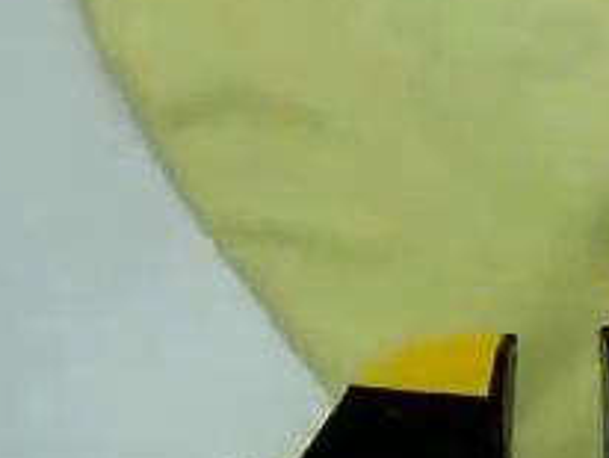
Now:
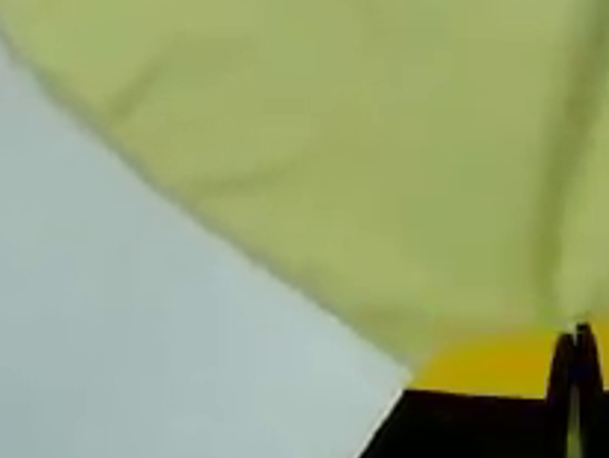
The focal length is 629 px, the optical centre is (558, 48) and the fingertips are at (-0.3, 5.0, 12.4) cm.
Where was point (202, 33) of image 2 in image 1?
[281, 87]
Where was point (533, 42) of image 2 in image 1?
[579, 216]
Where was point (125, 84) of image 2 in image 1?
[189, 97]
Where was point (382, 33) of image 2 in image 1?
[449, 158]
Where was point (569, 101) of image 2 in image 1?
[596, 277]
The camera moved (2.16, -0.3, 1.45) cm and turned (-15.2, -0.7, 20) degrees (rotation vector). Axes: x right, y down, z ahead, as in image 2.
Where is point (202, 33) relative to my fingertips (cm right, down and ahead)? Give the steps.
Same point in image 1: (281, 87)
Lens distortion: too large to triangulate
Depth ~ 15.2 cm
Right of the camera ~ -9.7 cm
Down from the camera ~ -0.4 cm
Offset = (right, down, depth) - fingertips = (-9.7, -0.4, 15.2) - (-0.3, 5.0, 12.4) = (-9.4, -5.4, 2.8) cm
Would closing now pinch that exact spot? no
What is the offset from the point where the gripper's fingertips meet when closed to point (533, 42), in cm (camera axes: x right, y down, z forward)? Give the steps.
Same point in image 1: (579, 216)
Lens distortion: small
With the camera's turn undone = (579, 216) rotated by (15.2, 0.7, -20) degrees = (612, 31)
Shift in x = 612 - 533 = 79 px
Pixels from centre = 612 - 558 = 54 px
Depth = (focal length * move right - pixels from centre * move ahead) / shift = (629 * 2.16 - 54 * 1.45) / 79 = (1358.64 - 78.3) / 79 = 1280.34 / 79 = 16.2 cm
Right of the camera = (x - centre x) * depth / focal length = (533 - 558) * 16.2 / 629 = -0.6 cm
Down from the camera = (y - centre y) * depth / focal length = (42 - 48) * 16.2 / 629 = -0.2 cm
Offset = (right, down, depth) - fingertips = (-0.6, -0.2, 16.2) - (-0.3, 5.0, 12.4) = (-0.3, -5.2, 3.8) cm
Would closing now pinch that exact spot? no
